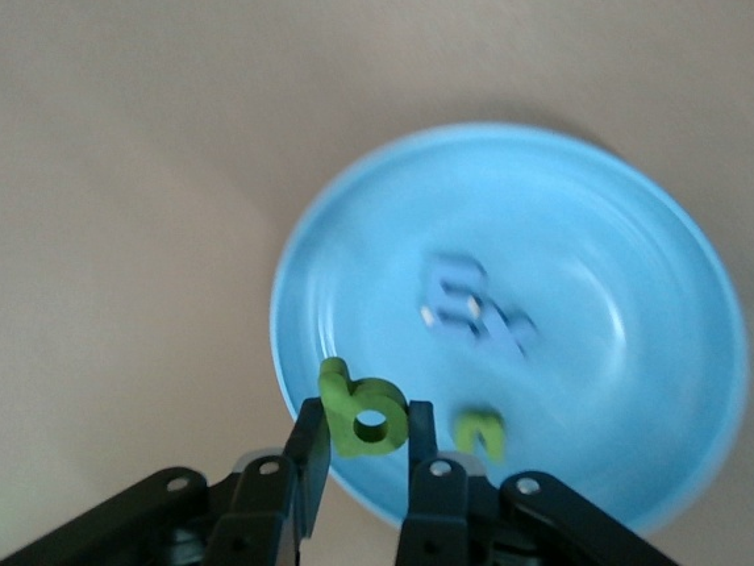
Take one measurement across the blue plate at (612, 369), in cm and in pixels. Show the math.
Real size ≈ 18.9 cm
Opposite edges: (296, 230), (747, 383)
Size in pixels = √((747 - 296)² + (383 - 230)²) = 476 px
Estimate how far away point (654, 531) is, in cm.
24.7
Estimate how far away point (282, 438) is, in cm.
28.9
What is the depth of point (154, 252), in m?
0.28
